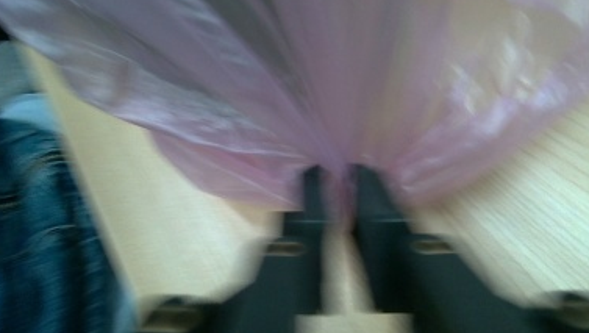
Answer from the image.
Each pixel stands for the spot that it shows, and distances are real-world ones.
The estimated distance from point (585, 77) to point (400, 180) is 4 in.
From the camera's viewpoint, the closer of point (480, 175) and point (321, 197) is point (321, 197).
The distance from the camera to point (400, 180) is 5 in.
